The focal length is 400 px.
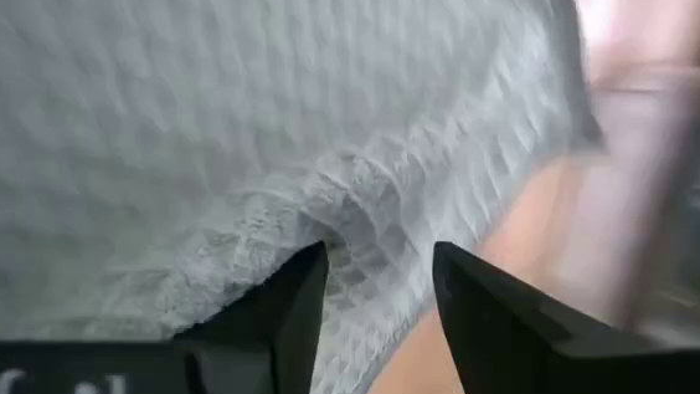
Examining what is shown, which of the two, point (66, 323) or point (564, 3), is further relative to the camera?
point (564, 3)

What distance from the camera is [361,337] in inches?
4.88

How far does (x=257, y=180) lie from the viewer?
0.278 ft

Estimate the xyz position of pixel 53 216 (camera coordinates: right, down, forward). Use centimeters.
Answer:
(-4.8, 0.3, 6.3)

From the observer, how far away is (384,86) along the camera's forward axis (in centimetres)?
10.3

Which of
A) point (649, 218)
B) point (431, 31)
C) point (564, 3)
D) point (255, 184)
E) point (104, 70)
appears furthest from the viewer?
point (649, 218)

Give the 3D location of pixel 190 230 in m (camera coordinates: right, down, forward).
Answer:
(-0.031, 0.007, 0.078)

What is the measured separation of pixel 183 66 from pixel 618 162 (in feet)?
0.650

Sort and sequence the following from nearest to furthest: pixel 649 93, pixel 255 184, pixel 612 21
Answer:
pixel 255 184, pixel 612 21, pixel 649 93

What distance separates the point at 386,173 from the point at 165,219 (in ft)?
0.185

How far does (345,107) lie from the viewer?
9.6 cm

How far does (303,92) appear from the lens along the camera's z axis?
0.285 feet

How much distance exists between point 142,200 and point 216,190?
0.014 metres

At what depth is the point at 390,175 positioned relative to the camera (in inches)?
4.30

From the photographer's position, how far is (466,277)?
0.089 meters

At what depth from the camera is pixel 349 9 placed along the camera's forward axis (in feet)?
0.291

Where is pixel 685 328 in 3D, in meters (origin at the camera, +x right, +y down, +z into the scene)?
(0.248, 0.097, 0.307)

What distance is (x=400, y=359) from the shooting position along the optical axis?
0.150 m

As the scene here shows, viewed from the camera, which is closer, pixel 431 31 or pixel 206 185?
pixel 206 185

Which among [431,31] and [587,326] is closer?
[587,326]

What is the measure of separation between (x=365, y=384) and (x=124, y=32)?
4.88 inches

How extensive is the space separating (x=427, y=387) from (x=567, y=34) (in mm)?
149
